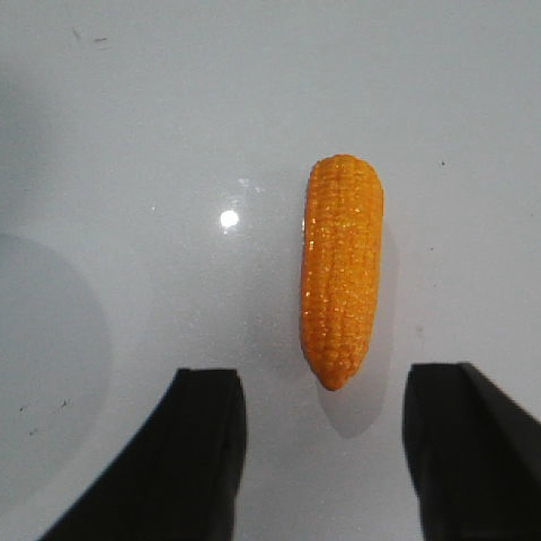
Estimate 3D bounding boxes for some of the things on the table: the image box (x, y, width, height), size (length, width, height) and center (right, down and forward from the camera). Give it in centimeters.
orange toy corn: [301, 154, 82, 236], [12.9, 4.3, 4.3], [3.9, 0.1, 30.8] cm

